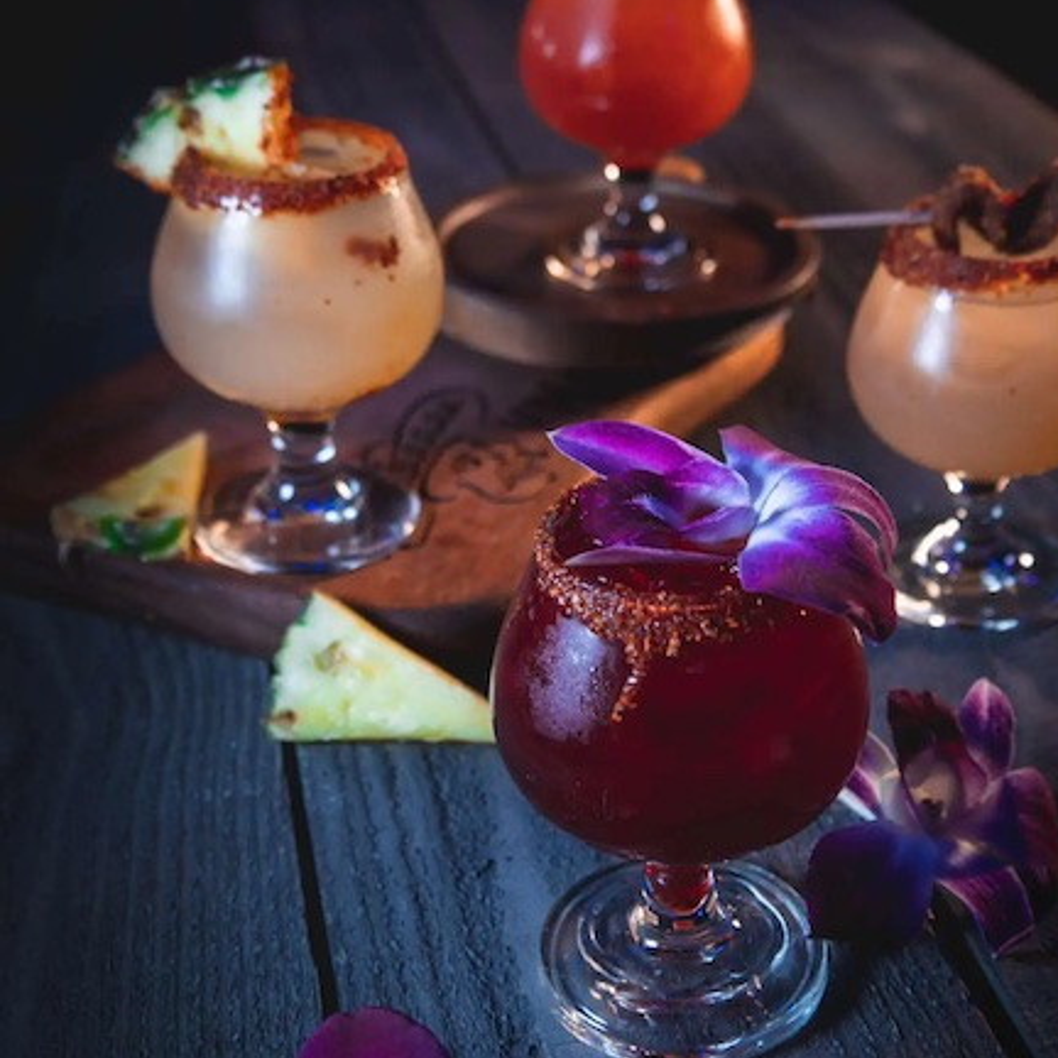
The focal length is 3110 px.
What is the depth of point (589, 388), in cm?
86.4
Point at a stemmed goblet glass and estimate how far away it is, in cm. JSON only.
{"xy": [691, 726], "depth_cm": 60.6}
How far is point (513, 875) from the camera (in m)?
0.67
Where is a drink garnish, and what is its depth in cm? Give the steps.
Pixel: (214, 123)
Opposite edges: (116, 157), (290, 96)
Size in pixels = √((290 - 116)² + (157 - 96)²) = 184 px
Real size ≈ 4.6 cm
Depth = focal length · real size / size in pixels = 3110 · 4.6 / 184 = 77.7 cm
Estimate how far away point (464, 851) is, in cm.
68.0
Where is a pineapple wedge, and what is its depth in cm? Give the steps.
Pixel: (366, 686)
Opposite edges: (275, 657), (491, 723)
Size in pixels = √((491 - 275)² + (723 - 657)²) = 226 px
Real size ≈ 5.2 cm
Depth = focal length · real size / size in pixels = 3110 · 5.2 / 226 = 71.6 cm
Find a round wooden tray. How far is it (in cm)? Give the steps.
Pixel: (615, 319)
Opposite edges: (449, 280), (816, 270)
Size in pixels = √((816 - 449)² + (280 - 270)²) = 367 px
Real size ≈ 10.8 cm
Depth = focal length · real size / size in pixels = 3110 · 10.8 / 367 = 91.5 cm
